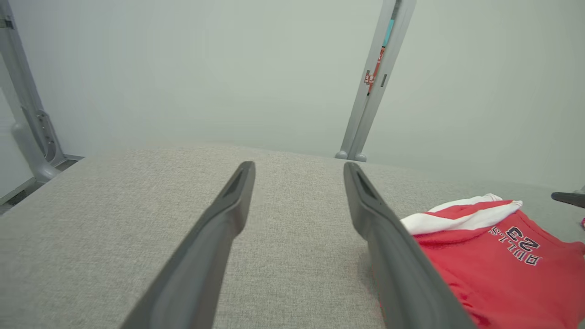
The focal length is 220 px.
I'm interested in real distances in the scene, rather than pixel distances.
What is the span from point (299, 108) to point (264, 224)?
0.481m

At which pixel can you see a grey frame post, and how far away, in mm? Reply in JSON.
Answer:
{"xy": [365, 92], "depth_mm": 654}

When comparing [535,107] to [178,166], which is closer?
[178,166]

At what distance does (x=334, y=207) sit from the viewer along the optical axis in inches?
11.70

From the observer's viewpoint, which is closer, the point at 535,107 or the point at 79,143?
the point at 535,107

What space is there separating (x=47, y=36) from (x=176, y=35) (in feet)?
1.216

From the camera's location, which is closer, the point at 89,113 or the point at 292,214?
the point at 292,214

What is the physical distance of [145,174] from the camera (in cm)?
30.8

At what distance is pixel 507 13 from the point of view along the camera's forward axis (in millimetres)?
545

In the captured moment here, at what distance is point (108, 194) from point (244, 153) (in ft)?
0.654

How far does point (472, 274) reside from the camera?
0.784ft

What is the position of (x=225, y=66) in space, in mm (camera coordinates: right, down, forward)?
(-185, -250, 617)

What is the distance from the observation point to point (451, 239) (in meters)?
0.268

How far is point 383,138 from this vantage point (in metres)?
0.729

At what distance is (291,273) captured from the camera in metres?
0.211

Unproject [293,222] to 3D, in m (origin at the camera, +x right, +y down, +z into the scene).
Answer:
(0.001, 0.078, 0.264)

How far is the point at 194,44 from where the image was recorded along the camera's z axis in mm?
589

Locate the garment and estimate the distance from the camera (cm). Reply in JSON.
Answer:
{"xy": [502, 274], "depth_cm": 24.2}

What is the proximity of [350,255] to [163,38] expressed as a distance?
26.61 inches
